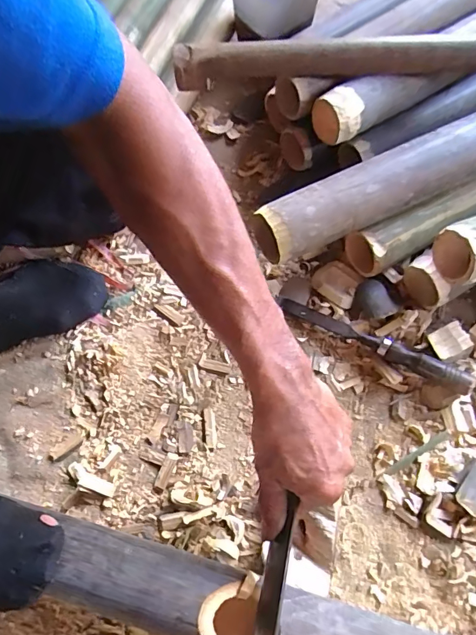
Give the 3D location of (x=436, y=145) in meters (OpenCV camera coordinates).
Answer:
(0.213, -0.182, 0.488)

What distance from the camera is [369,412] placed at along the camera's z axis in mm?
504

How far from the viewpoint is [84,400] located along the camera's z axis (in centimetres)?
51.5

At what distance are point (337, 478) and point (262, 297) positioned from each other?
0.516 feet

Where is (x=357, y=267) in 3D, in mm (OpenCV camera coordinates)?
(148, -60, 544)

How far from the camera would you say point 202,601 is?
1.113 ft

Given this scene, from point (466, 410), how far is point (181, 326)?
1.169 feet

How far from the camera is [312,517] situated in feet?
1.39

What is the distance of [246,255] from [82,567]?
30.5cm

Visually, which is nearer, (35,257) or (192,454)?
(192,454)

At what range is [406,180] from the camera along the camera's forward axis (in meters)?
0.47

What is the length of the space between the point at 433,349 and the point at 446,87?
33.1 centimetres

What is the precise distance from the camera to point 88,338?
1.791 feet

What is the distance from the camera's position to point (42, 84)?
0.23 metres

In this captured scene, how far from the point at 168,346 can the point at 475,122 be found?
1.411 feet

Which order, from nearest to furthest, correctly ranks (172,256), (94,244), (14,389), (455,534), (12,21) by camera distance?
(12,21) < (172,256) < (455,534) < (14,389) < (94,244)

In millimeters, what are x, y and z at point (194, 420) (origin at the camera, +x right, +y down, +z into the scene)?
(-52, 124, 502)

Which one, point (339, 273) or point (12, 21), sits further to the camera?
point (339, 273)

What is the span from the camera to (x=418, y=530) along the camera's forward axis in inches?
17.58

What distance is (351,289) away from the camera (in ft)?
1.80

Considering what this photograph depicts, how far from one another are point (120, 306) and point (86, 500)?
9.46 inches

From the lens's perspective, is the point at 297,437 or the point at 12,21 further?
the point at 297,437

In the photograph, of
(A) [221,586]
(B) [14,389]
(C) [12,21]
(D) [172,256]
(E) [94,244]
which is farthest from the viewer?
(E) [94,244]
